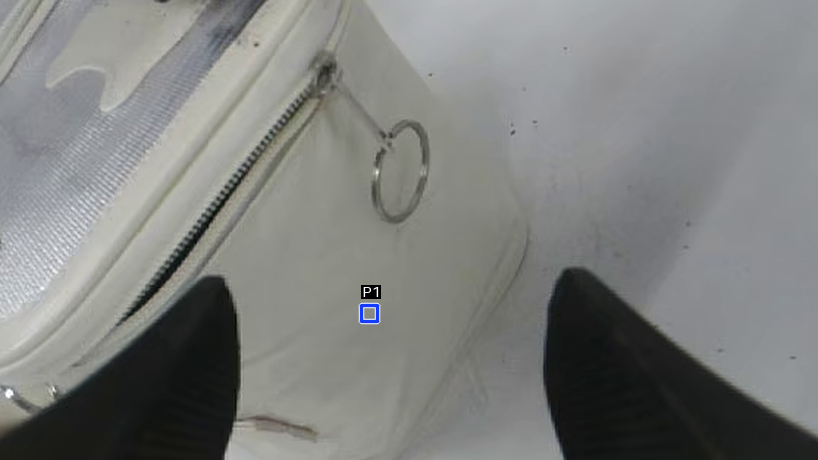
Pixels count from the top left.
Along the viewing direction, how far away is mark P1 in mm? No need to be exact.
245 millimetres
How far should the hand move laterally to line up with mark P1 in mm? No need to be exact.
6 millimetres left
